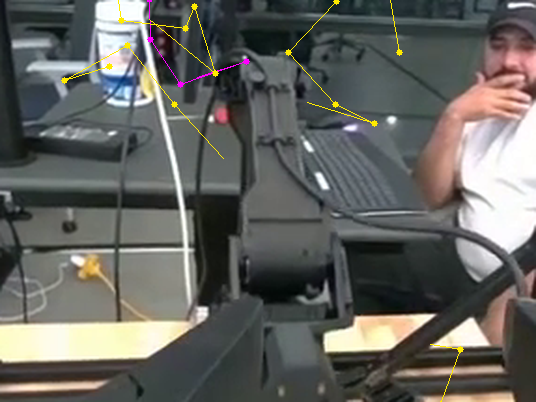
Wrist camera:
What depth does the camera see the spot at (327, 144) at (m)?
1.34

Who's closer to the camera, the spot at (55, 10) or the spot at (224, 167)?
spot at (224, 167)

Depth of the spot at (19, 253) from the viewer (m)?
2.51

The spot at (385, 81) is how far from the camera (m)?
3.59

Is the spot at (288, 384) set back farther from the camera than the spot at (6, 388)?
No

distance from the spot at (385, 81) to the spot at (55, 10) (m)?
1.84

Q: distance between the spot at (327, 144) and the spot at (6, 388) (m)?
0.82

